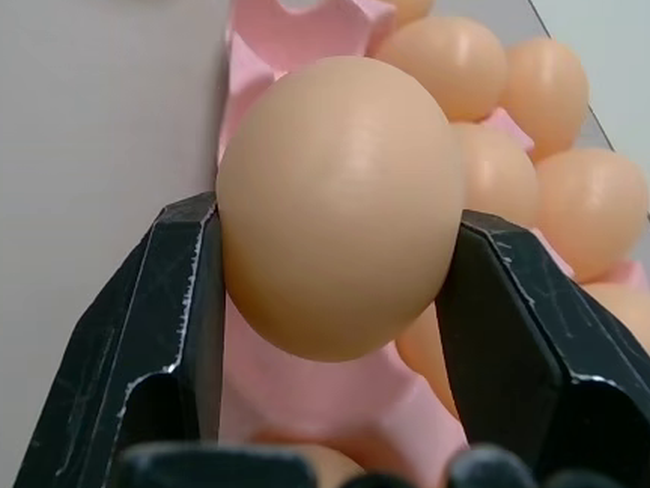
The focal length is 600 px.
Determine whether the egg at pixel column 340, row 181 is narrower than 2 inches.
Yes.
